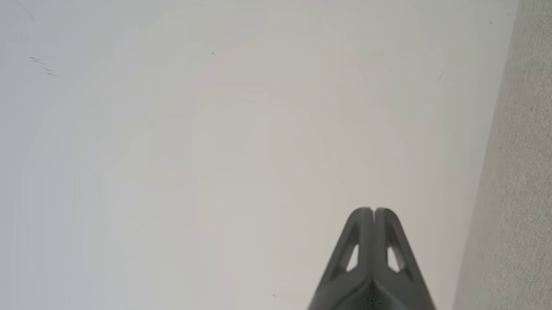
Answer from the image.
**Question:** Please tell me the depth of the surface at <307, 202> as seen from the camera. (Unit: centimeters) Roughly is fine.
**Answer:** about 65 centimeters

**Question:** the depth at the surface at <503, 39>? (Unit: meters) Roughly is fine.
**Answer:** about 0.51 meters

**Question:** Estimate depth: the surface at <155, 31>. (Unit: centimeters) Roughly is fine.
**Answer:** about 60 centimeters

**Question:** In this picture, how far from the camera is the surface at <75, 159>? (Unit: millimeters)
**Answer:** about 695 millimeters

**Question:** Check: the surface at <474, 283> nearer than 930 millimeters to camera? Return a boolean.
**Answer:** true

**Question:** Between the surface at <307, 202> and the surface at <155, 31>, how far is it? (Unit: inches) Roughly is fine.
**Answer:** about 13 inches

